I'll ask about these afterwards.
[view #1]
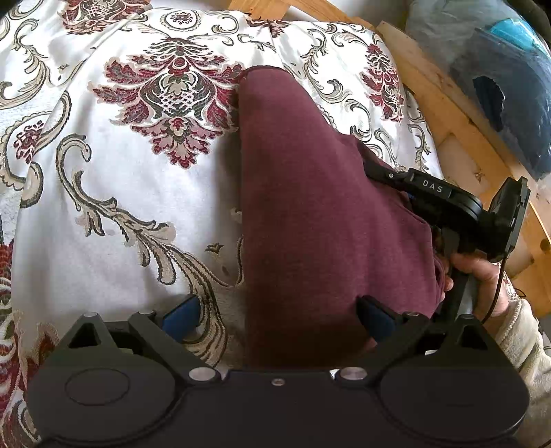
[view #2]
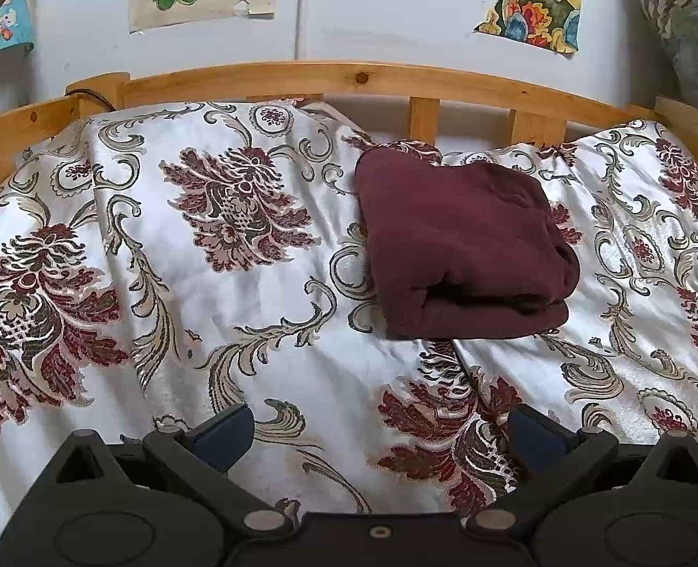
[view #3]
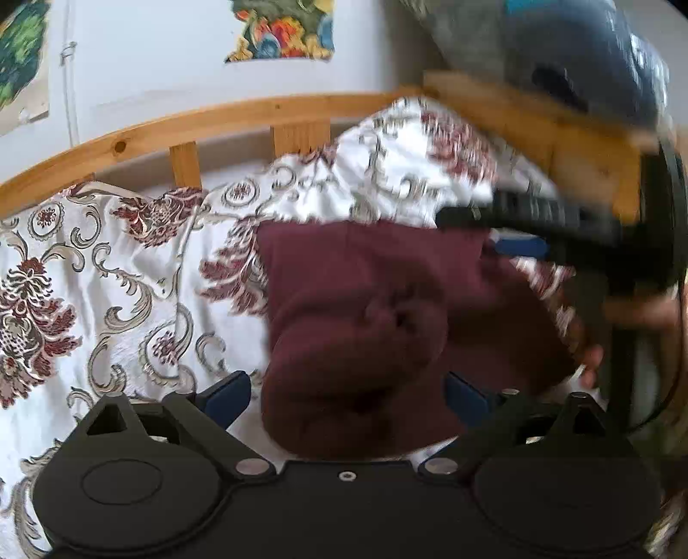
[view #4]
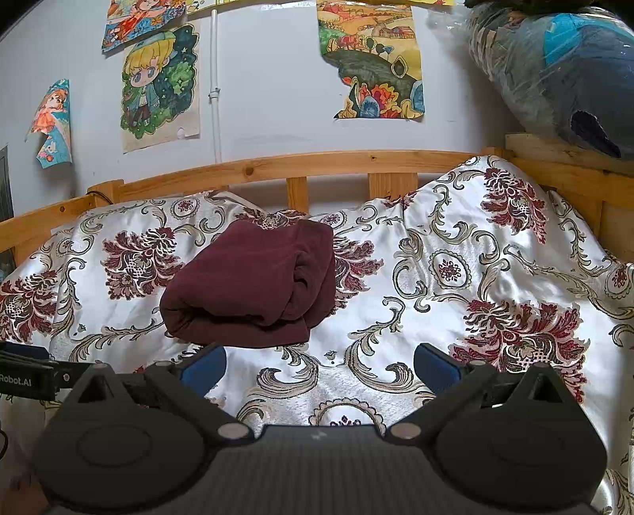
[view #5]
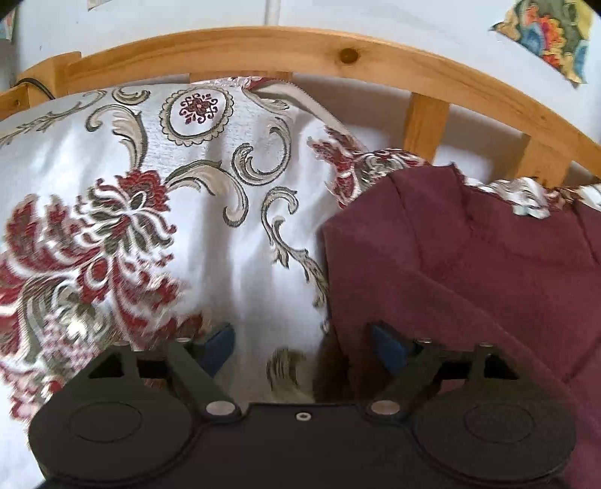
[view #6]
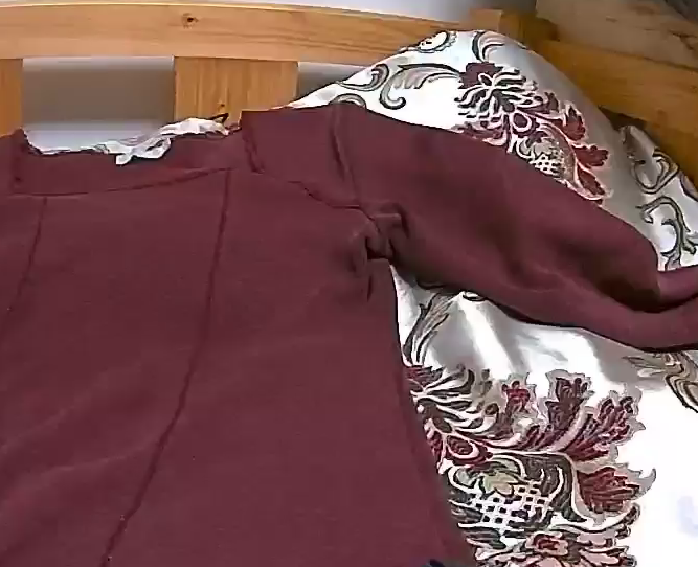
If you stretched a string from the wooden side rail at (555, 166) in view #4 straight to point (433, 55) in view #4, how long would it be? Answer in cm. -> ~42.9 cm
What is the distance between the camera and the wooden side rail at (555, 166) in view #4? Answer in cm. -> ~43.2 cm
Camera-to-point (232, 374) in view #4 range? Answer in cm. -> ~26.9 cm
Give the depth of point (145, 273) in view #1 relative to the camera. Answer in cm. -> ~13.3 cm
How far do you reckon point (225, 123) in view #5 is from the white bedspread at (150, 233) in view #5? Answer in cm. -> ~11.6 cm
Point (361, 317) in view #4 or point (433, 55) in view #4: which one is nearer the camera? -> point (361, 317) in view #4
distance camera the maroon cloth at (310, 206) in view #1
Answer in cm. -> ~15.5 cm
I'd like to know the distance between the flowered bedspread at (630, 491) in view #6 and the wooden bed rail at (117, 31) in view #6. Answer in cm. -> ~57.4 cm
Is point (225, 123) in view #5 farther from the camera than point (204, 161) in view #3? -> no
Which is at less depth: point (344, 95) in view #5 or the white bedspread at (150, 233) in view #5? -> the white bedspread at (150, 233) in view #5
